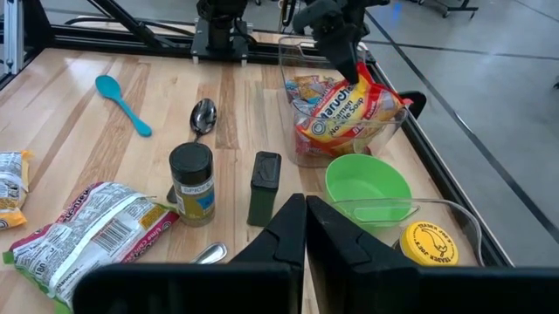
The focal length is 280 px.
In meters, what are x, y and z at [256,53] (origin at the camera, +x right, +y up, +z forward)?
(-0.056, 0.250, 0.670)

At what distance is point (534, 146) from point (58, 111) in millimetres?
2925

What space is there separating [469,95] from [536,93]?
2.768ft

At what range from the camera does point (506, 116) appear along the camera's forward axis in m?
2.46

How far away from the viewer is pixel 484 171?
190.3cm

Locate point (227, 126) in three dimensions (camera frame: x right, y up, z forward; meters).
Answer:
(-0.092, 0.058, 0.498)

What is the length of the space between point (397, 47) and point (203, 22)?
3.09 metres

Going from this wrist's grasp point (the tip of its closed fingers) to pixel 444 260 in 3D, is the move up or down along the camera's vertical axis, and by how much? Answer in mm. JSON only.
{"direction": "down", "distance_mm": 68}

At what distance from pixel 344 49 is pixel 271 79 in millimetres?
255

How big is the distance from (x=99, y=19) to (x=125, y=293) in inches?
34.49

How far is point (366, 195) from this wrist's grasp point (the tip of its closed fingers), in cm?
34.1

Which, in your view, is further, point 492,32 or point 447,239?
point 492,32

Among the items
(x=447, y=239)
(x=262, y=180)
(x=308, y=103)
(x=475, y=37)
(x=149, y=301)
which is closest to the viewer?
(x=149, y=301)

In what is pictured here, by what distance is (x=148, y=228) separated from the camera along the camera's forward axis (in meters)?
0.31

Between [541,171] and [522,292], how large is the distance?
8.732 ft

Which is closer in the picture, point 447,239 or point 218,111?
point 447,239

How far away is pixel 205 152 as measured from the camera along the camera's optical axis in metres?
0.30

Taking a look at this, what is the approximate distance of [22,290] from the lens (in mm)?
281

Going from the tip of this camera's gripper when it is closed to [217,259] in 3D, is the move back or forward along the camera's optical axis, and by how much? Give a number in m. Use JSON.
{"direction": "forward", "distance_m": 0.219}

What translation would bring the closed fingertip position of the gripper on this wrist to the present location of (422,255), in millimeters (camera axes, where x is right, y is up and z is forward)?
(112, -65, 133)

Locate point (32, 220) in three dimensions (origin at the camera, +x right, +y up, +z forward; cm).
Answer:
(-29.1, -7.2, 33.1)

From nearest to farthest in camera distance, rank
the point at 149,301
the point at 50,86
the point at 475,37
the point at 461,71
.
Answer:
the point at 149,301, the point at 50,86, the point at 461,71, the point at 475,37

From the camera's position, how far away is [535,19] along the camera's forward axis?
4482 mm

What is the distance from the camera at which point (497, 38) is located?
3.84 metres

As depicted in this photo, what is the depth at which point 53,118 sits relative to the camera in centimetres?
45.5

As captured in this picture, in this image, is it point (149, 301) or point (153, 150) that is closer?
point (149, 301)

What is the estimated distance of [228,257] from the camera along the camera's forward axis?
0.33 metres
